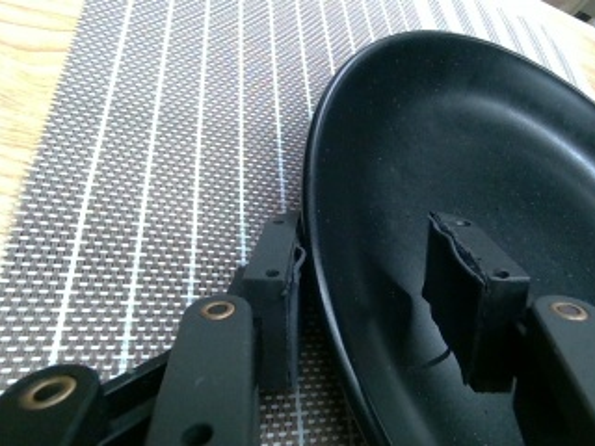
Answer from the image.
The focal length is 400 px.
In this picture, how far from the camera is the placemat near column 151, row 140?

11.8 centimetres

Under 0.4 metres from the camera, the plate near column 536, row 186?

yes

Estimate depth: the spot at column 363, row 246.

10.3 centimetres

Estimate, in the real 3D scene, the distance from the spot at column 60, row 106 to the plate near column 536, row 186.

18.0 centimetres

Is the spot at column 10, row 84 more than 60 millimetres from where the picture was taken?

yes

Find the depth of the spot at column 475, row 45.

16.1 centimetres

